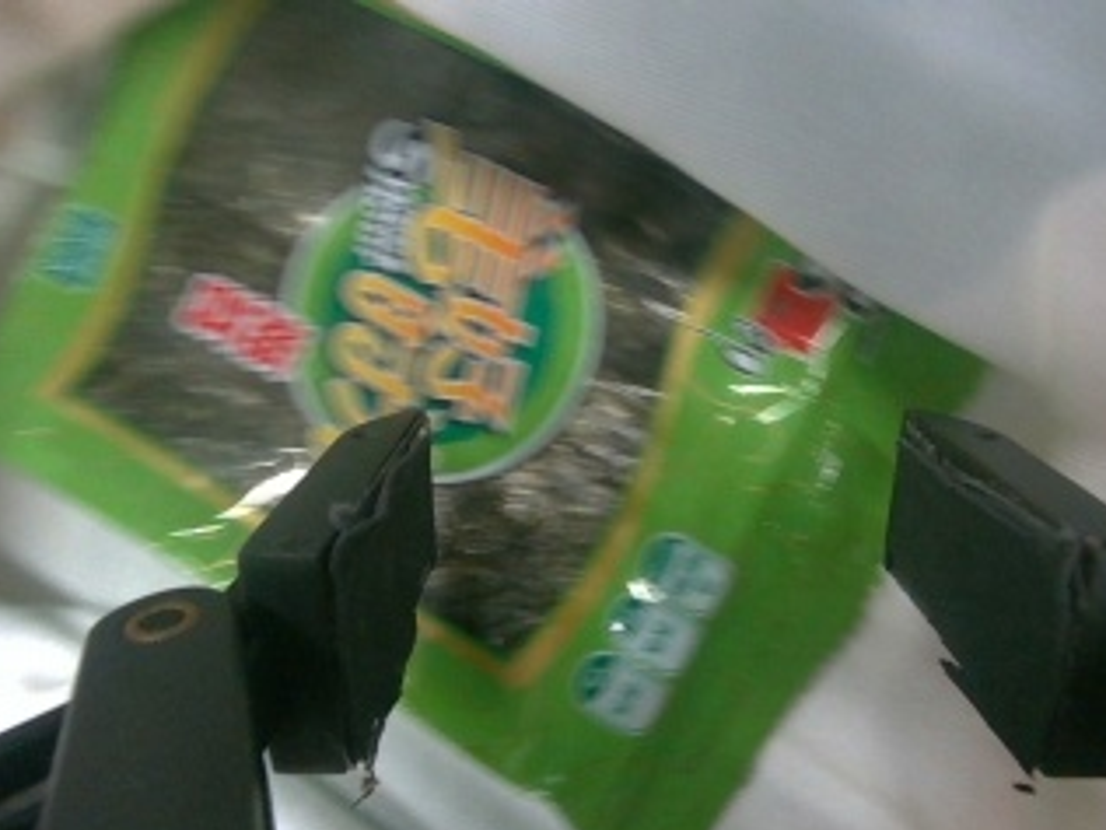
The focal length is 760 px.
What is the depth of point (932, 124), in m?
0.10
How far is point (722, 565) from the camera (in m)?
0.11
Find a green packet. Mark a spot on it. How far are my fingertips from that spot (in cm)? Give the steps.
Where the fingertips would meet: pixel (657, 463), depth ~ 11.2 cm
Green packet: pixel (358, 236), depth ~ 12.1 cm
Forward = object depth - fingertip depth = 12.1 - 11.2 = 0.9 cm
Right of the fingertips ~ -4.7 cm
Down from the fingertips ~ -3.6 cm
Total distance = sqrt(forward**2 + right**2 + down**2) = sqrt(0.9**2 + (-4.7)**2 + (-3.6)**2) = 6.0 cm
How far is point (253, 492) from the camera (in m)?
0.12
